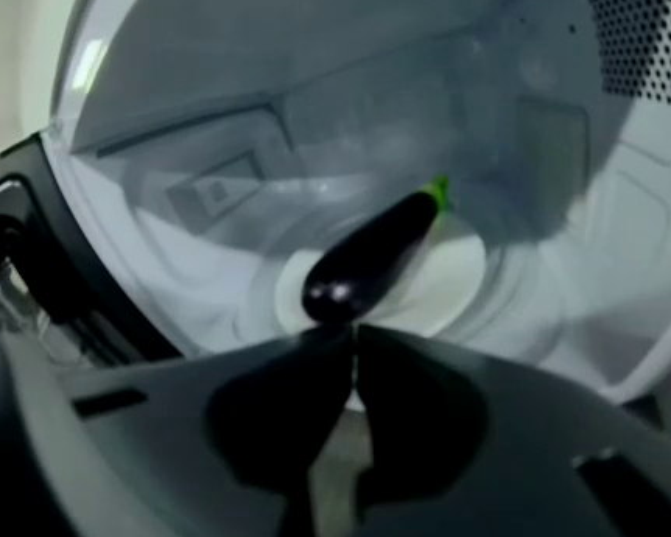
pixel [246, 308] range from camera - 20.3 centimeters
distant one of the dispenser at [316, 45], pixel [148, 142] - No dispenser visible
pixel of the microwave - [316, 7]
